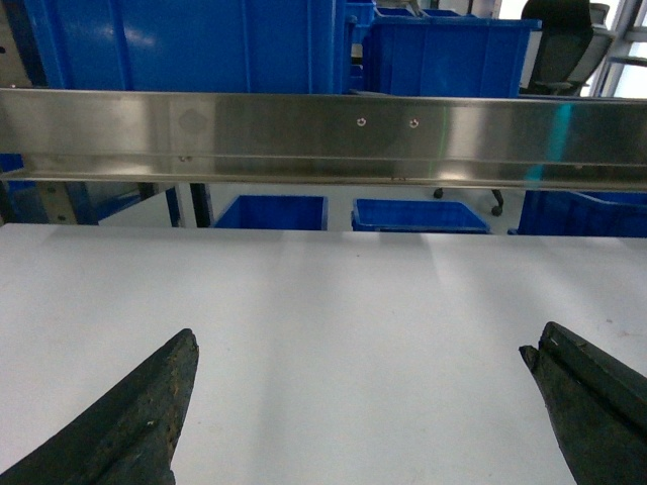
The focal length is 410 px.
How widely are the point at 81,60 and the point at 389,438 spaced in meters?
0.47

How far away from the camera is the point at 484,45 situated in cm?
86.6

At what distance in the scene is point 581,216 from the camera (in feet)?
2.77

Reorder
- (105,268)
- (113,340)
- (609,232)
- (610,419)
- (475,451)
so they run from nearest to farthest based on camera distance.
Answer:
(610,419) < (475,451) < (113,340) < (105,268) < (609,232)

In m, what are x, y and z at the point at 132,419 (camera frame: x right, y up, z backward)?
(-0.035, -0.029, -0.072)

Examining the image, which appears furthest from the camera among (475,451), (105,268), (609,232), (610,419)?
(609,232)

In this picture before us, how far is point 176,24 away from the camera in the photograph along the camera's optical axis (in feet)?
1.35

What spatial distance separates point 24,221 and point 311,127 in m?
0.54

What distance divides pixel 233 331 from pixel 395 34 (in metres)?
0.75

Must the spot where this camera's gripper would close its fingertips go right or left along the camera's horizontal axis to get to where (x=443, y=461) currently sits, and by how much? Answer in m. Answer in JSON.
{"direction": "right", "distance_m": 0.067}

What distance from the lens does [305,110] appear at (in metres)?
0.43

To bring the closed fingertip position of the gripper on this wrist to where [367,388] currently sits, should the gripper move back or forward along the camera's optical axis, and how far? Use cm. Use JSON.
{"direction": "forward", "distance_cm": 23.4}

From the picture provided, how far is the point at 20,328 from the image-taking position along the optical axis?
0.39m

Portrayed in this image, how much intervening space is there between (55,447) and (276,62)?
426 millimetres

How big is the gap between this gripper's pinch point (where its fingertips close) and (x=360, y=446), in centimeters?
22.2

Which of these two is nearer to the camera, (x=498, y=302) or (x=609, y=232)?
(x=498, y=302)

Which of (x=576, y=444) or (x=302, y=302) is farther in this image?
(x=302, y=302)

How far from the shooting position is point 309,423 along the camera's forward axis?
0.30 meters

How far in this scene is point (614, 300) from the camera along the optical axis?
1.458ft

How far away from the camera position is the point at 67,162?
487mm

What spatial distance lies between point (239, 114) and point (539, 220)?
840 mm

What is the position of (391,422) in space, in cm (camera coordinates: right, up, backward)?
(4.4, -12.7, -30.7)

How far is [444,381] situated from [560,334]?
267 millimetres

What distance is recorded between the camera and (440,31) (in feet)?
2.80

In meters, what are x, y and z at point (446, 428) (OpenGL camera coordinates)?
(0.084, -0.130, -0.304)

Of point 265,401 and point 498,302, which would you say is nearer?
point 265,401

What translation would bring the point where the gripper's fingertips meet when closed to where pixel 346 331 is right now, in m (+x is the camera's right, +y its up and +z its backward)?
(0.004, -0.052, -0.291)
